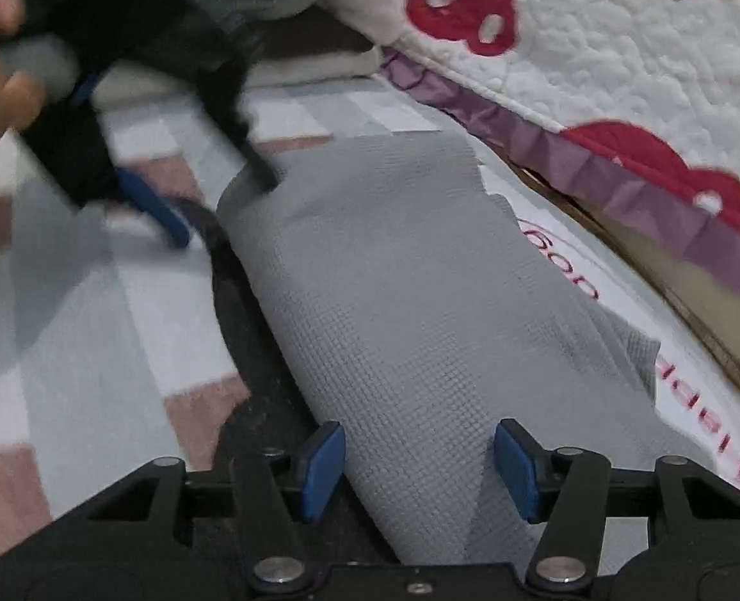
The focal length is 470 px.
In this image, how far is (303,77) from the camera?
467 mm

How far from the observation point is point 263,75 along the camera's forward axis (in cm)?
43.4

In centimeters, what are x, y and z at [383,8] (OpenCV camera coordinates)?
(0.7, -30.5, 43.0)

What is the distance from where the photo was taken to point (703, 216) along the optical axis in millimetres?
314

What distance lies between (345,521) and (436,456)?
0.055 m

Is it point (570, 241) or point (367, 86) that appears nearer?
point (570, 241)

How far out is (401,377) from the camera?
16.8 centimetres

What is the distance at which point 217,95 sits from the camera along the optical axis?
0.189 metres

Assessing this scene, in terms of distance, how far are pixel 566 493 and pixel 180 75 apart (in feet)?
0.673

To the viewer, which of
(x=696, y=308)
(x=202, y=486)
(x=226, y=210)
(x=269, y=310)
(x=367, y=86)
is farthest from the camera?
(x=367, y=86)

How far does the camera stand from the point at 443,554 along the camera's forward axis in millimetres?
128

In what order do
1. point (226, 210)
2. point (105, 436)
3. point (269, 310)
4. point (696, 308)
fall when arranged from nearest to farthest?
point (105, 436), point (269, 310), point (226, 210), point (696, 308)

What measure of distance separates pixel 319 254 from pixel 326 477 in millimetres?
124

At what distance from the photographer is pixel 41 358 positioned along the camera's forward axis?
0.619 ft

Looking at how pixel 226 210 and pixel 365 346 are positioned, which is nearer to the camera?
pixel 365 346

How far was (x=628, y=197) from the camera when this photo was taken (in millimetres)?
366

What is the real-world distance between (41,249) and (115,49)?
0.135 meters

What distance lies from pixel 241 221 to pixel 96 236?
10.4 cm

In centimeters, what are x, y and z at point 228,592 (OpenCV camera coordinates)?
(-1.9, 3.6, 5.0)

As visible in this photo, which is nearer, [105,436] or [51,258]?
[105,436]

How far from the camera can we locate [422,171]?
0.857ft

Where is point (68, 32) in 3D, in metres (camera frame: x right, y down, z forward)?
(-0.130, -0.113, 0.148)

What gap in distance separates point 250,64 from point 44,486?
0.194 m
